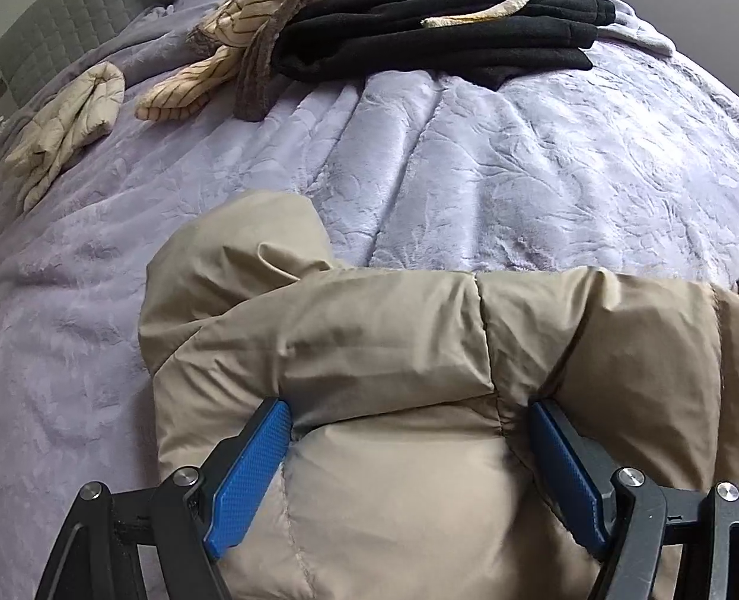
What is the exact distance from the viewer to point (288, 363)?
11.2cm

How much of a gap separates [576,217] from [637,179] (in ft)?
0.286

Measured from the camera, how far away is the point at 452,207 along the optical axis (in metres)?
0.246

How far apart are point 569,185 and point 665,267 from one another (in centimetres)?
9.7

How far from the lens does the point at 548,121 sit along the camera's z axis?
279 millimetres

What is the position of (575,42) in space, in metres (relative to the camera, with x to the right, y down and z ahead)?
(0.259, -0.344, 0.335)

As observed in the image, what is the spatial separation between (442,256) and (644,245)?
6.10 inches

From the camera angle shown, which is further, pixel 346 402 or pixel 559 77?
pixel 559 77

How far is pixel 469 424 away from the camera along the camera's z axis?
10.6 centimetres

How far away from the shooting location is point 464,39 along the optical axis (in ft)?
1.085

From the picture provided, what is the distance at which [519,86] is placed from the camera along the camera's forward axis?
0.318 meters

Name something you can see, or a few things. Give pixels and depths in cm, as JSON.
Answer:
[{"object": "bed", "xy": [526, 167], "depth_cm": 25.4}]

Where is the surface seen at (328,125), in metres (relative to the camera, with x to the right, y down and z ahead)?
(-0.044, -0.173, 0.334)

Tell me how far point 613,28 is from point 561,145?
35.8 centimetres

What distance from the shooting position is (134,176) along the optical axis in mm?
406

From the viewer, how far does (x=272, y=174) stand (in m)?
0.320

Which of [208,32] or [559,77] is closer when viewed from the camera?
[559,77]

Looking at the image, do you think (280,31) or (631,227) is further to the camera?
(280,31)
